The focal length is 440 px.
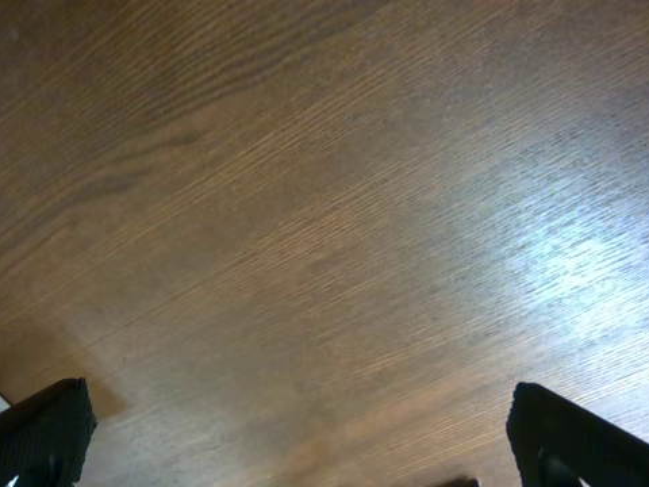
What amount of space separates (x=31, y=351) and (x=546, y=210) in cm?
35.2

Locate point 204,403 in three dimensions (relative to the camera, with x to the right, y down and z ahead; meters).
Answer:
(-0.088, 0.118, 0.317)

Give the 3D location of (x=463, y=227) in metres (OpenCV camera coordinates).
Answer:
(0.079, -0.009, 0.259)

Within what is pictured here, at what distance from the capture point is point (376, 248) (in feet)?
0.868

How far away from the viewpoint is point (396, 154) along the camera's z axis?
9.52 inches

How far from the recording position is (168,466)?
344mm

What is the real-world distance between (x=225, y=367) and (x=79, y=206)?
14.3 centimetres

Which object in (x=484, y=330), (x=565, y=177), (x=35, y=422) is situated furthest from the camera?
(x=484, y=330)

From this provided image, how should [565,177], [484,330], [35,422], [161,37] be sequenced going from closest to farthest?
[35,422], [161,37], [565,177], [484,330]

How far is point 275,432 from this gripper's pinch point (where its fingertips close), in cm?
25.7

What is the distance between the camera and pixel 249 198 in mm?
253

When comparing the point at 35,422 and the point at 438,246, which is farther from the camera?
the point at 438,246

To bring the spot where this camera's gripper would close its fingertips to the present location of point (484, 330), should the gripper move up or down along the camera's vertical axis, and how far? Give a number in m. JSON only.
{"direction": "down", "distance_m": 0.021}

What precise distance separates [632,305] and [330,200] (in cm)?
19.6

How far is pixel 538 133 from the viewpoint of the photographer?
23.7 cm

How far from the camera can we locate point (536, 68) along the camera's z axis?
22.4 centimetres

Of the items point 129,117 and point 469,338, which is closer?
point 129,117

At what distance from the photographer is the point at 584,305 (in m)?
0.278

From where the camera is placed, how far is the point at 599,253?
0.264 m

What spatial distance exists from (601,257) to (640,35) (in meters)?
0.118

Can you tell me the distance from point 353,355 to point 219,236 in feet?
0.393

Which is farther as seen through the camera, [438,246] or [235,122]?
[438,246]

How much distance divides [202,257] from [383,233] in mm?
112

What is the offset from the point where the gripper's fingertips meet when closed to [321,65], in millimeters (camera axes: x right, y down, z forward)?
(4, -125, 129)

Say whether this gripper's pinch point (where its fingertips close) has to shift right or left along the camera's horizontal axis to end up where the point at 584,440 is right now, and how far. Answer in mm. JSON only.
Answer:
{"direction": "right", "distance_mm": 48}

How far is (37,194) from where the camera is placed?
0.830ft

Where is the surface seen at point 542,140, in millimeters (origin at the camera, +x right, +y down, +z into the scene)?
(115, -55, 238)
